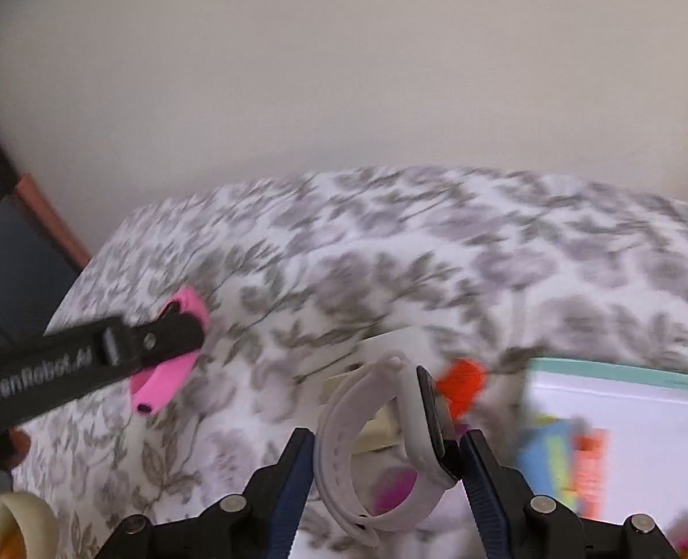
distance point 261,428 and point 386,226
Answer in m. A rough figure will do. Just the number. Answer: 0.23
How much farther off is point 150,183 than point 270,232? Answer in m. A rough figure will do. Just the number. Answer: 0.28
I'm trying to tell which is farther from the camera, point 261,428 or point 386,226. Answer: point 386,226
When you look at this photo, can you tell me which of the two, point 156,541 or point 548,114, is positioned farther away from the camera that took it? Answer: point 548,114
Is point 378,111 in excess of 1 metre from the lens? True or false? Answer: false
